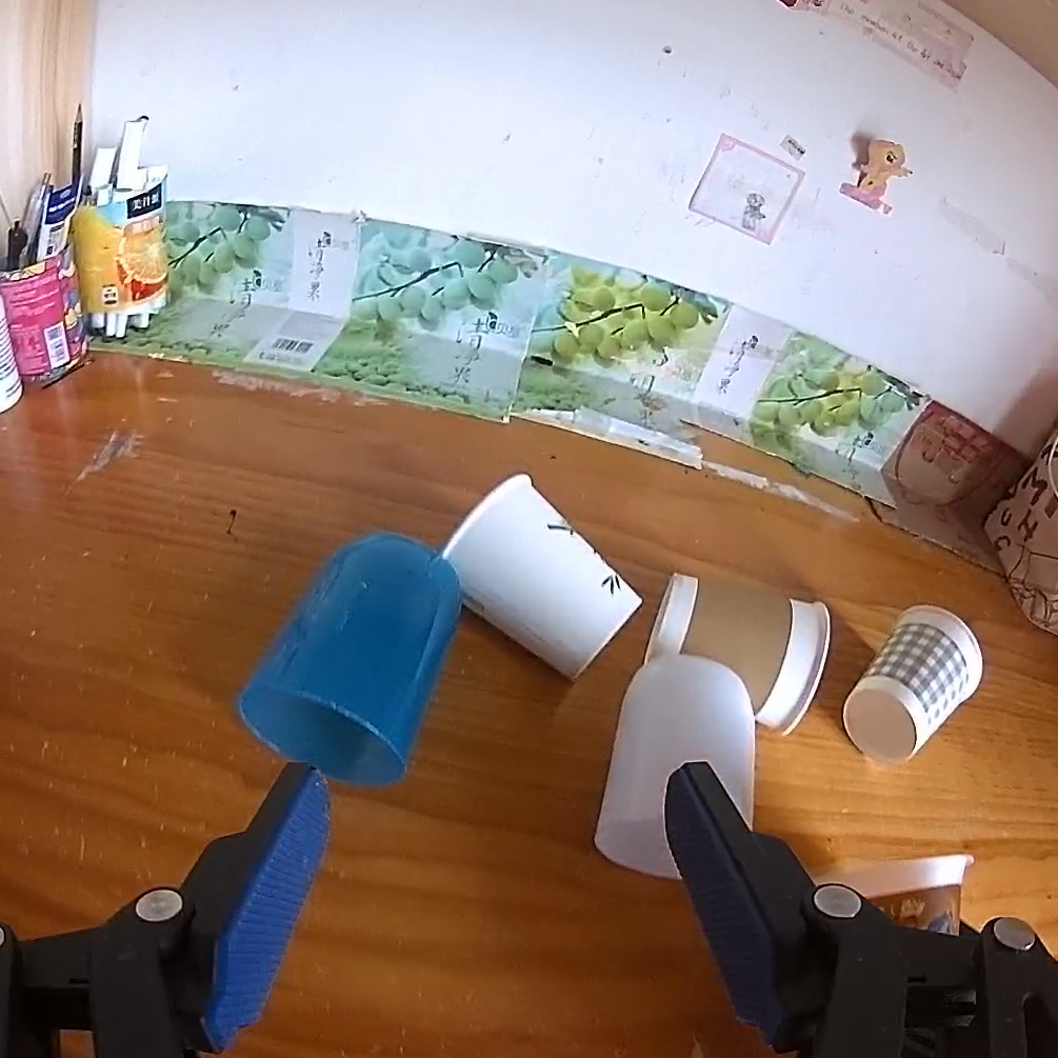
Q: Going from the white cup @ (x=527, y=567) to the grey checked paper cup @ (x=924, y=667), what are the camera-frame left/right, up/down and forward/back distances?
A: 229 mm right, 52 mm down, 11 mm forward
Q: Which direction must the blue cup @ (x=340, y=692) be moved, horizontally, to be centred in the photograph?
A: right
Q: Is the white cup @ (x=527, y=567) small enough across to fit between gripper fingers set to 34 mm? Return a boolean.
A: false
